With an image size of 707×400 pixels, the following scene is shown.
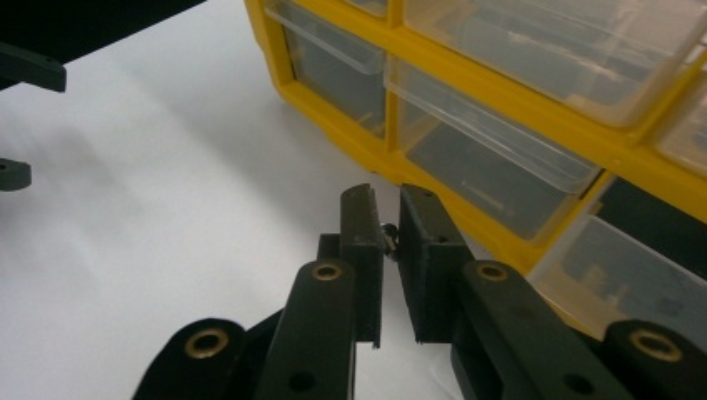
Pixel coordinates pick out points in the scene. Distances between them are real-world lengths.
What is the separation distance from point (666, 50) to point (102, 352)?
0.31 m

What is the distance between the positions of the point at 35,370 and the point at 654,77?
33.6 centimetres

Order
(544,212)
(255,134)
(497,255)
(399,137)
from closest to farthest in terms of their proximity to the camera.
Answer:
(544,212)
(497,255)
(399,137)
(255,134)

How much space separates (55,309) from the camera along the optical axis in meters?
0.24

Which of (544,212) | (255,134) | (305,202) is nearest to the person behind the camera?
(544,212)

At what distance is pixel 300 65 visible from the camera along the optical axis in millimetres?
297

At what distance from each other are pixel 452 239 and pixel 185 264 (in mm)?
224

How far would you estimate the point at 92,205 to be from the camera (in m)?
0.28

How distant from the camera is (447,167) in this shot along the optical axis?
0.23 metres

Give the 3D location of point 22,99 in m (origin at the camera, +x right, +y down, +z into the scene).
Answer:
(-0.335, -0.102, 0.365)

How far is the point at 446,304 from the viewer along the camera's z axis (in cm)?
7.9

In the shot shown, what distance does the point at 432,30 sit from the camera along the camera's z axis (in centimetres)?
17.3

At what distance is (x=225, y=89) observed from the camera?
36.0 cm

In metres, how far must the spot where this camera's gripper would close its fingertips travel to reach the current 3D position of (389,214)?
0.15

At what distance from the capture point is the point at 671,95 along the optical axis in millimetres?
114

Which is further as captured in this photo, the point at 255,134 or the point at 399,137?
the point at 255,134

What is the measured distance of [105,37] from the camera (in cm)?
44.4

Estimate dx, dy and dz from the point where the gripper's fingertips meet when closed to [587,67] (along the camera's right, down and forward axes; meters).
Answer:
(0.077, -0.055, 0.019)

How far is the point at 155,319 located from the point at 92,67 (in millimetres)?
315

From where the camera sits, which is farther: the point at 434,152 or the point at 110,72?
the point at 110,72

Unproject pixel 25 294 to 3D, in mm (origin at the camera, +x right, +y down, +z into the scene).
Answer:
(-222, 65, 245)

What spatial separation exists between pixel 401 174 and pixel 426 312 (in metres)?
0.18

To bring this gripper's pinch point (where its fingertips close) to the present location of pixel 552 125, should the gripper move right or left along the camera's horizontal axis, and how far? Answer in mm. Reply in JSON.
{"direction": "right", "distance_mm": 73}

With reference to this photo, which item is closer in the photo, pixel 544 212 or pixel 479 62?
pixel 479 62

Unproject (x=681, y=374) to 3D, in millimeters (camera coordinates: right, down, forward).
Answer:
(46, 24, 50)

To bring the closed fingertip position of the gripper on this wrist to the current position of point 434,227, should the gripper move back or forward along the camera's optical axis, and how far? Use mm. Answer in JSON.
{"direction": "back", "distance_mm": 30}

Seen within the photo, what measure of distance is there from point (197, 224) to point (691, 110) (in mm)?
276
